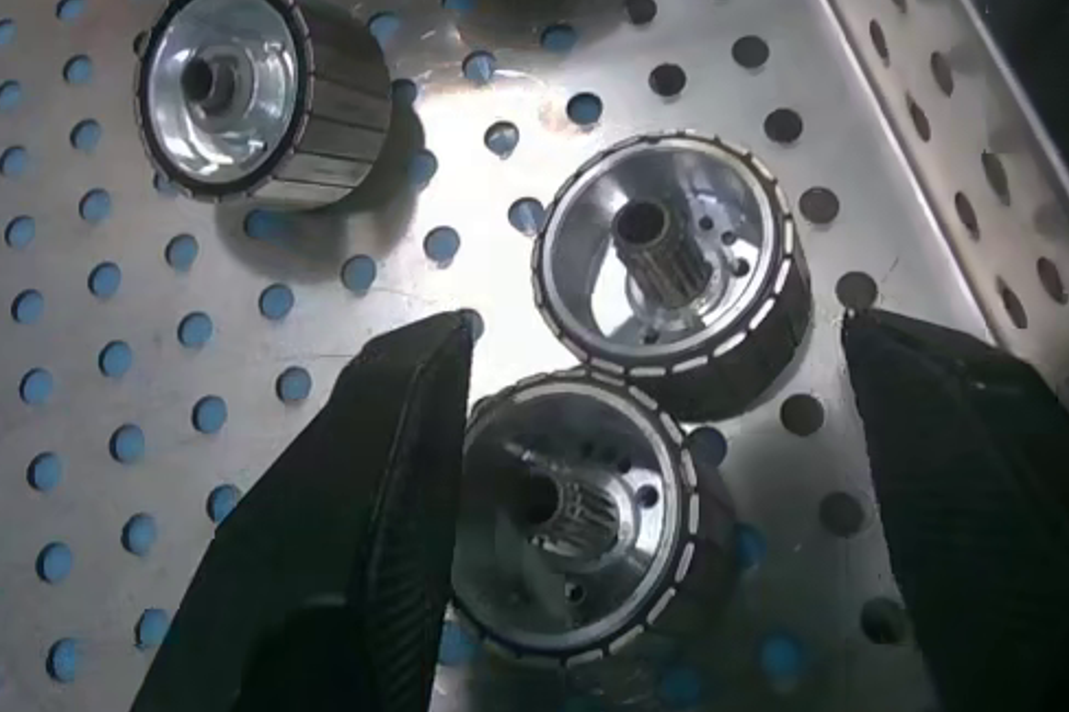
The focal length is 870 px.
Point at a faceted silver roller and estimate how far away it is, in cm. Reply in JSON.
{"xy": [261, 82], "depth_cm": 13.2}
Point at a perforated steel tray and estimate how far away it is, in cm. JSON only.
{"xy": [99, 347], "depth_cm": 14.9}
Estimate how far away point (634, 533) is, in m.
0.115
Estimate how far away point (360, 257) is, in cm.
14.6
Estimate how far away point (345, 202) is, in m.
0.150
